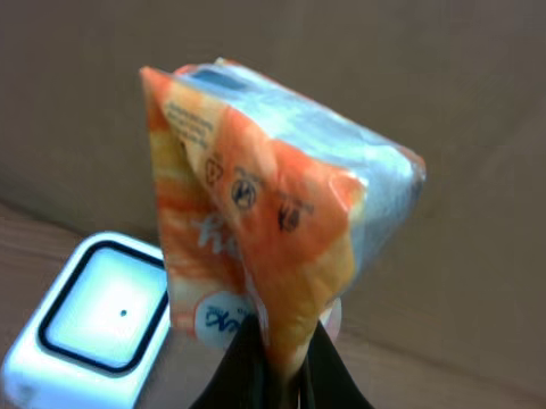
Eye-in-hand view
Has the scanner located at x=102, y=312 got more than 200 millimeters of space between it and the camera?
Yes.
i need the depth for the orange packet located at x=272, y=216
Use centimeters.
Approximately 6.8 centimeters.
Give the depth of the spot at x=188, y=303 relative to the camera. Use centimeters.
Approximately 9.6 centimeters.
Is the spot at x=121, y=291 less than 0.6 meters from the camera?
Yes.
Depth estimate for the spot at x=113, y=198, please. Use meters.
Approximately 0.358 meters.
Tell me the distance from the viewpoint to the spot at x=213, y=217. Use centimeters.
Approximately 8.4 centimeters.
